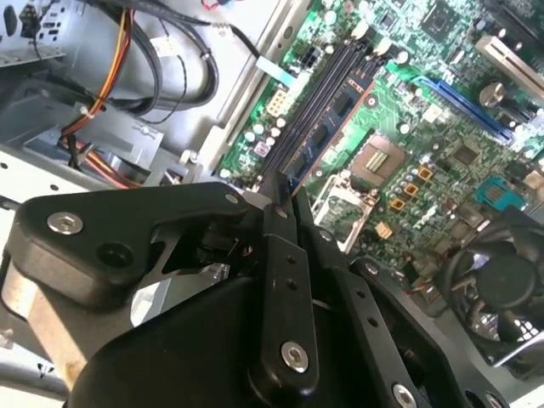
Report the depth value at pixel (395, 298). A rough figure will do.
10 cm

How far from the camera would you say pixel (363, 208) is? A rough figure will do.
32 cm

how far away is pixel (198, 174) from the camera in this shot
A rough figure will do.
29 cm

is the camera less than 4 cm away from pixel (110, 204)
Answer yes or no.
no

